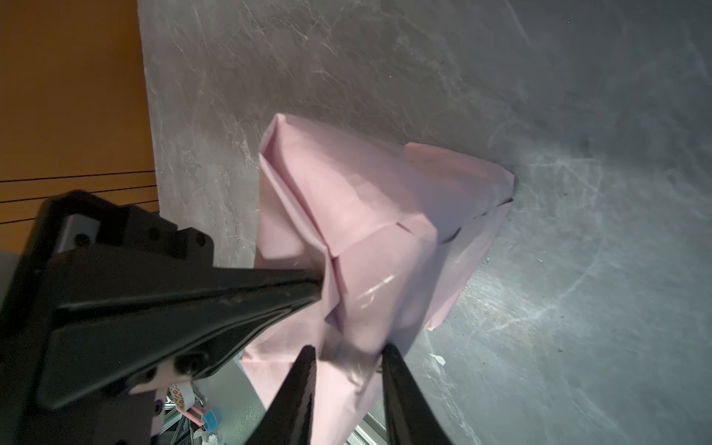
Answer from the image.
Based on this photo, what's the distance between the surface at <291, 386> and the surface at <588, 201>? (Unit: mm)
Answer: 177 mm.
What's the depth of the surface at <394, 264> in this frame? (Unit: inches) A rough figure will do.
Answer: 3 in.
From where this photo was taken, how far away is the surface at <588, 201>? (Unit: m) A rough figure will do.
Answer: 0.14 m.
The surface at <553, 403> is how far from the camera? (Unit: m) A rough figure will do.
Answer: 0.17 m.
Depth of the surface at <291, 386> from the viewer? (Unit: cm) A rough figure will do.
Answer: 7 cm.
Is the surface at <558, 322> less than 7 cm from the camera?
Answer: Nope.
